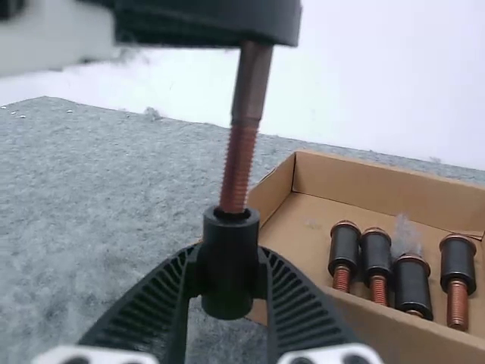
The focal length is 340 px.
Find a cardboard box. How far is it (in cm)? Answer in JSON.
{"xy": [315, 189], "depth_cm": 29.7}
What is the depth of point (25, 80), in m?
0.655
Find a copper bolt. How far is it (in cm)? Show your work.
Position in the image: (255, 58)
Endpoints: (232, 213), (257, 43)
Span in the image = sqrt((257 - 232)^2 + (213 - 43)^2) = 172 px
Real span: about 4.9 cm
Depth = focal length * real span / span in the image = 340 * 4.9 / 172 = 9.7 cm
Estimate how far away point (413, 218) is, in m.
0.269
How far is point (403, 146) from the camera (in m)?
0.402
